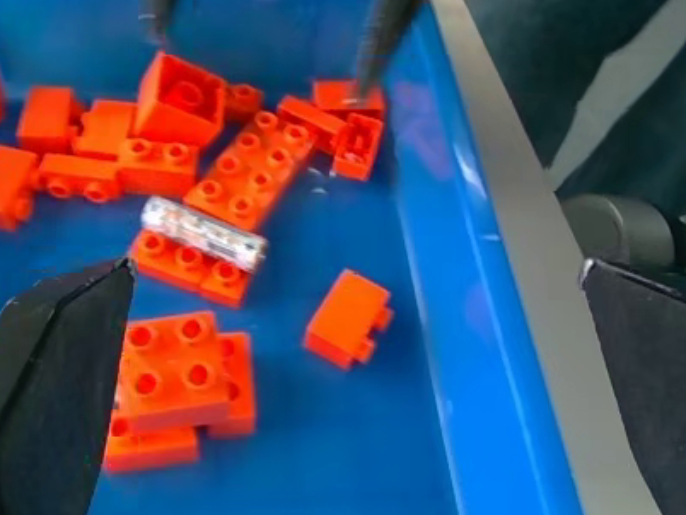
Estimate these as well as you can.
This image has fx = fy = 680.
Is it the point at column 627, row 237 or the point at column 65, row 205 that's closer to the camera?
The point at column 65, row 205 is nearer the lens.
What is the distance between the camera and the point at column 395, row 234 in inches?
10.7in from the camera.
Are the camera and the batteries at column 205, row 232 separated by more than 4in?
Yep.
Of the point at column 202, row 82 and the point at column 84, row 507, which has the smaller depth?
The point at column 84, row 507, it seems.
Depth of the point at column 606, row 355 from the viewer in inches?
3.7in from the camera.
How far is the point at column 383, row 263 from me, looking through this camera in inches?
10.4in or so.
